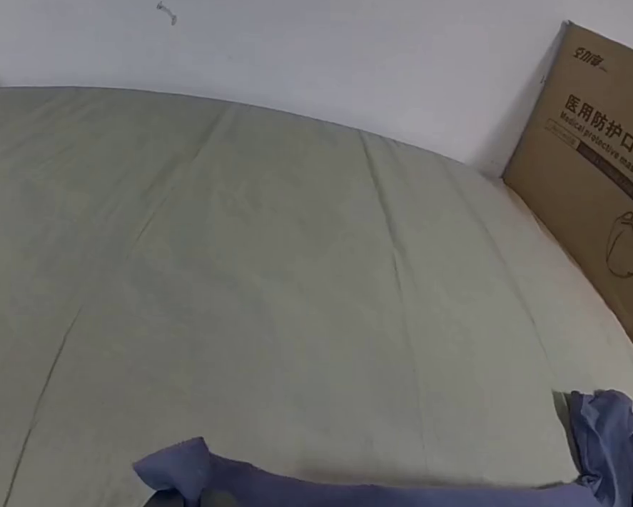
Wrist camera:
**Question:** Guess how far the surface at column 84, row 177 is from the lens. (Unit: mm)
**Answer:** ~418 millimeters

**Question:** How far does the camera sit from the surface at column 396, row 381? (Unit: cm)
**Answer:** ~33.2 centimeters

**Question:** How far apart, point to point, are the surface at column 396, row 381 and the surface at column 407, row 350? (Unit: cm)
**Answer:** ~4.4 centimeters

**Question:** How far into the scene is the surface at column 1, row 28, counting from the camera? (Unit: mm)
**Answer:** ~581 millimeters

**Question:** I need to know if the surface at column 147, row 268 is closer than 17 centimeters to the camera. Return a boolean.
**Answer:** False

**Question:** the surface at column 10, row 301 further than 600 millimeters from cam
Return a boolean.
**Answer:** False

